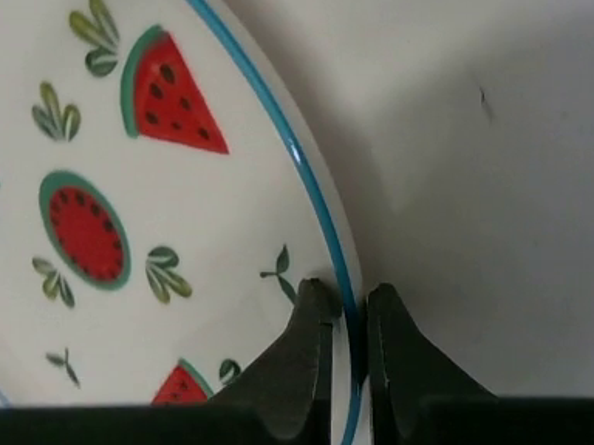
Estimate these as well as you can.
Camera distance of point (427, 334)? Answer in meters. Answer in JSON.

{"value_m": 0.152}

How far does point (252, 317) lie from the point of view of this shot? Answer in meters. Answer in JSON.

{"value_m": 0.174}

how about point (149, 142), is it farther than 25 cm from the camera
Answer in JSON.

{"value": false}

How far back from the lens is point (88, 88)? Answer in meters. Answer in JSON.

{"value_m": 0.171}

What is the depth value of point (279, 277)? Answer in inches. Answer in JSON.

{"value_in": 6.4}

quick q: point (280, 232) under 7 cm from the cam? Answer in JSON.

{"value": false}

